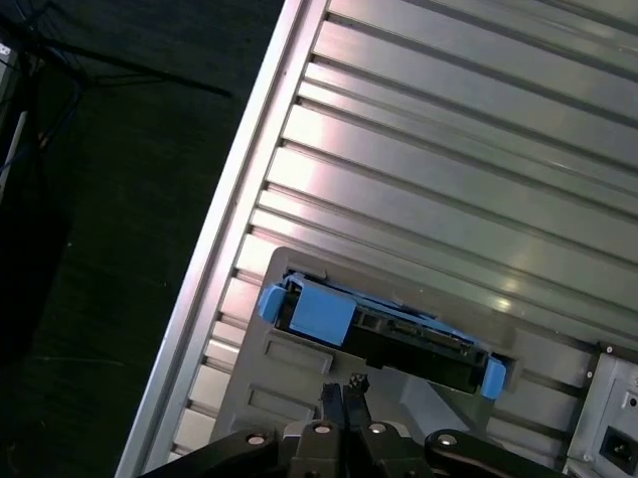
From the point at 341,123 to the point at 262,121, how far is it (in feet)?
0.225

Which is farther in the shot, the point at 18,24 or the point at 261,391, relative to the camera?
the point at 18,24

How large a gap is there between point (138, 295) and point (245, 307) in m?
0.904

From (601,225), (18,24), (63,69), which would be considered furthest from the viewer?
(63,69)

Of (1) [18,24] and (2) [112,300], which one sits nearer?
(1) [18,24]

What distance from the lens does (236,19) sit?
45.45 inches

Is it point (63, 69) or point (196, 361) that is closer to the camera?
point (196, 361)

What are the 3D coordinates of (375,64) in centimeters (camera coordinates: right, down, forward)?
(4.9, -15.0, 34.4)

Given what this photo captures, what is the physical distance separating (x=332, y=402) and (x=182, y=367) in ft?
0.760

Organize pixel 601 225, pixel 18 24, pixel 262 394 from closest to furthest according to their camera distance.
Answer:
1. pixel 262 394
2. pixel 601 225
3. pixel 18 24

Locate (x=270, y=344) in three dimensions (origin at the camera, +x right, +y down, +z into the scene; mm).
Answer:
(-39, 85, 320)

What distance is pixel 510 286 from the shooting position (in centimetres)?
33.8

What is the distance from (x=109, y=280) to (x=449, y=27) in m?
1.089

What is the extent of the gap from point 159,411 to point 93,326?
3.070 feet

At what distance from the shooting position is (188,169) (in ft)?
3.698

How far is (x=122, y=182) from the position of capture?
1.129 meters

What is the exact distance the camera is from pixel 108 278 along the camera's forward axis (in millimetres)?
1118

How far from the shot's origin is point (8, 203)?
1119mm

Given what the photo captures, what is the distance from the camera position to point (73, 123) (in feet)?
3.735

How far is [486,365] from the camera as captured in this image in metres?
0.183

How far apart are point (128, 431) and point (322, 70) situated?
1.166 m

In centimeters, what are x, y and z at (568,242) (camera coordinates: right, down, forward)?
(21.5, 0.3, 34.1)

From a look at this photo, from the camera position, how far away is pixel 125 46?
1.157 metres
